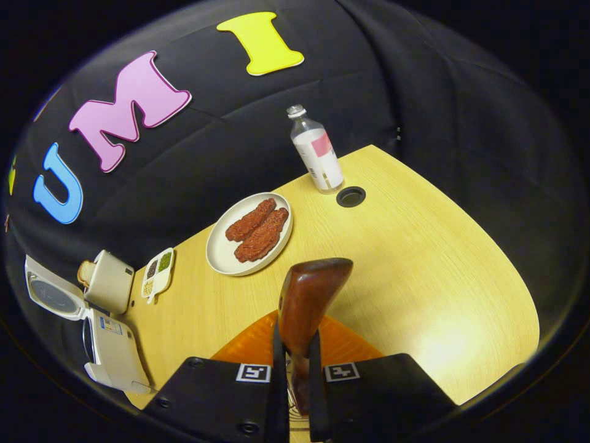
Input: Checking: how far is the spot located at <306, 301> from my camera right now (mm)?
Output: 81 mm
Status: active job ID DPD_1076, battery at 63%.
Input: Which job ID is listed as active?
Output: DPD_1076
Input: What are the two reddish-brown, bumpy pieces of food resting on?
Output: A round white plate
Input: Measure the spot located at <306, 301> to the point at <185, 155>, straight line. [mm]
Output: 547 mm
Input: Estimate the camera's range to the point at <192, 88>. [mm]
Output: 345 mm
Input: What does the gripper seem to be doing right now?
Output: It seems to be holding a brown, wooden-looking handle over the table.
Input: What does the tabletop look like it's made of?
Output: Light-coloured wood
